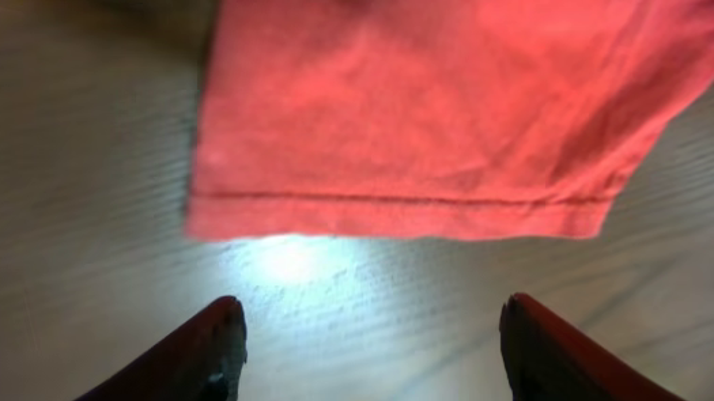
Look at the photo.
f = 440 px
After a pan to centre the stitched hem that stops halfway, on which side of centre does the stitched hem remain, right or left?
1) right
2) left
2) left
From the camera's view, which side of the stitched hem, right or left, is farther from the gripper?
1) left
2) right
1) left
